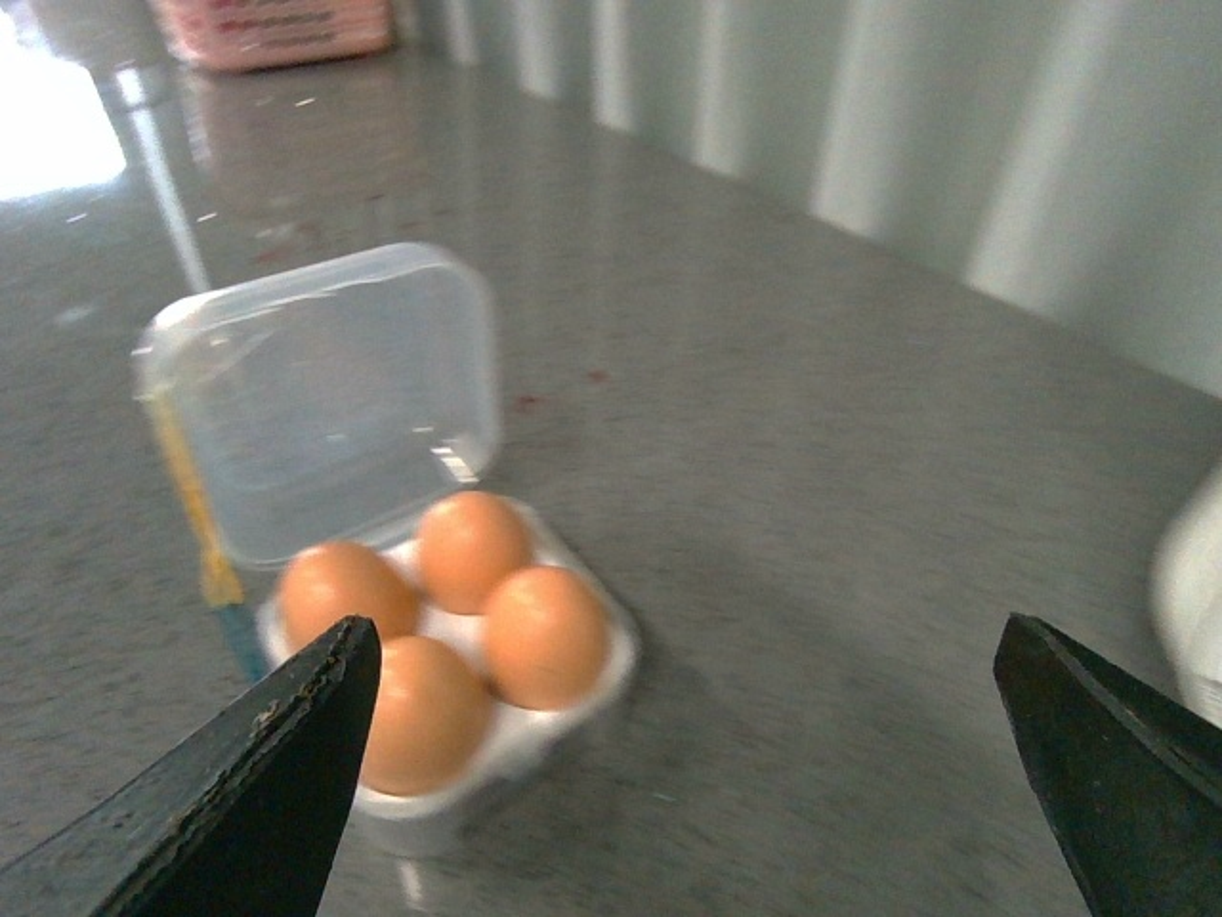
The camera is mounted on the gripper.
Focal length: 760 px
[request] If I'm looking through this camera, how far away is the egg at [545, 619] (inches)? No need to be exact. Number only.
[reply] 9
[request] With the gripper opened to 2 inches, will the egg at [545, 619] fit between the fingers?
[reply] yes
